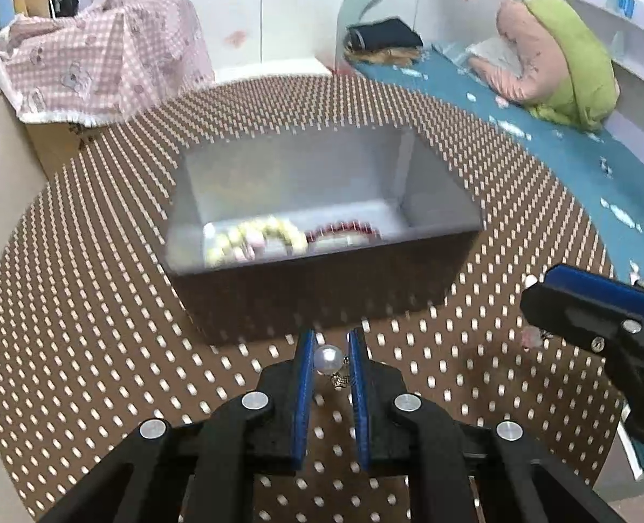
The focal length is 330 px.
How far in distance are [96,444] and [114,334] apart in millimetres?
70

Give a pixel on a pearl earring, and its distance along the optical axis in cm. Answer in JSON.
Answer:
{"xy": [326, 358], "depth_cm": 12.4}

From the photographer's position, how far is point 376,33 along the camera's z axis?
1241 mm

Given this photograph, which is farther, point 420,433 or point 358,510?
point 358,510

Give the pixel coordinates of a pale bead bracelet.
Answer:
(252, 239)

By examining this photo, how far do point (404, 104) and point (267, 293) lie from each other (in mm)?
335

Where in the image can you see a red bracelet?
[343, 228]

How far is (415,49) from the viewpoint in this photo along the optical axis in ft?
4.27

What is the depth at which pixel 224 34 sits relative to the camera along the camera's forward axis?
1.27 m

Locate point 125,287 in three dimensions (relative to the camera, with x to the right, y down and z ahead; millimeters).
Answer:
(-132, 18, 197)

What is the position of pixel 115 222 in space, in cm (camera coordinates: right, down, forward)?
(-17.0, -3.1, 23.6)

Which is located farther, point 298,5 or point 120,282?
point 298,5

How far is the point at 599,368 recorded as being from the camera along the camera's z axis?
0.16 meters

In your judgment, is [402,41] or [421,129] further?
[402,41]

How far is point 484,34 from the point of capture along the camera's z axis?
4.782ft

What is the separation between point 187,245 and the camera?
0.547ft

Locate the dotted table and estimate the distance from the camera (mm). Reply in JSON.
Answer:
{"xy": [79, 325], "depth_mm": 177}

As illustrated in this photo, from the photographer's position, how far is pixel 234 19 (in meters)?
1.23

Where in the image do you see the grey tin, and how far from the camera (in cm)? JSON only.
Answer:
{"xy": [333, 266], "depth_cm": 14.1}

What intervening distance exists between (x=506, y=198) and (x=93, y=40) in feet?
3.17

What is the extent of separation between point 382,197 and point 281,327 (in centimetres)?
12.8

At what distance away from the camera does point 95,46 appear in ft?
1.89
